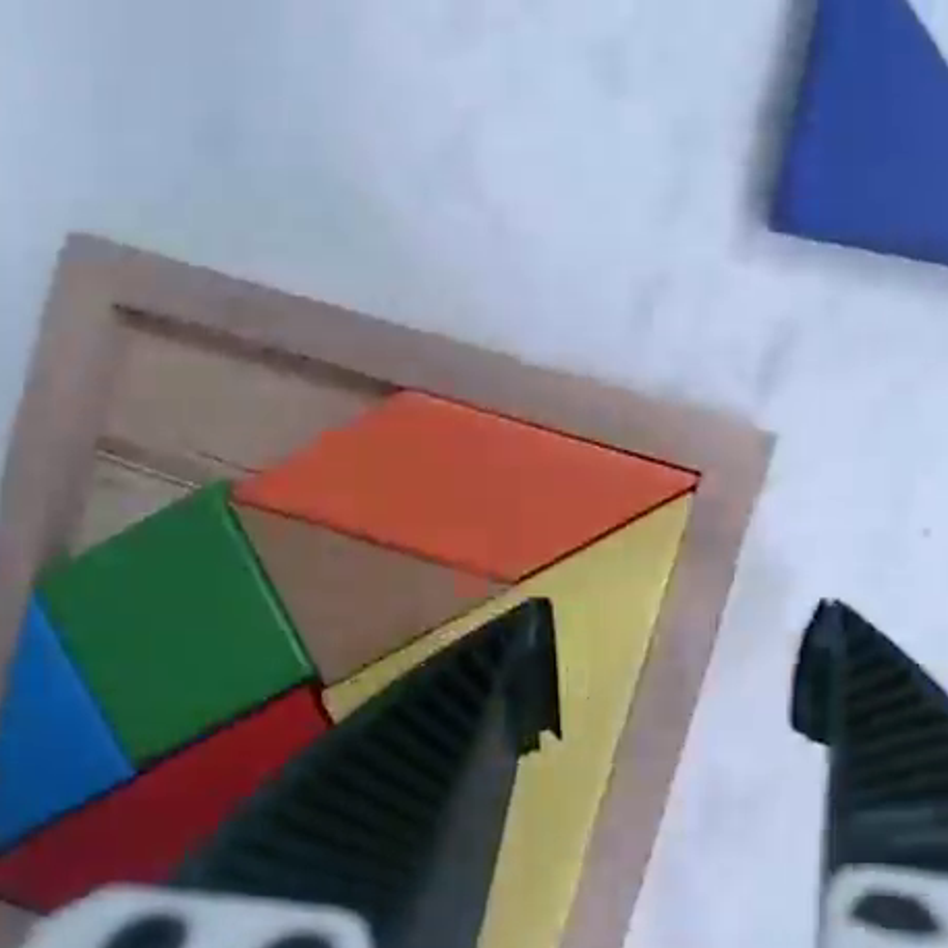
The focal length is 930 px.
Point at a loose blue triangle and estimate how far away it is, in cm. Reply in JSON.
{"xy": [897, 156], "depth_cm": 14.2}
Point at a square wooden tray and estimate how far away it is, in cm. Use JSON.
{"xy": [725, 561], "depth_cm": 14.6}
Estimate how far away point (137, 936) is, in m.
0.072
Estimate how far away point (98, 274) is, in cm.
15.0
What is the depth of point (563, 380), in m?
0.146
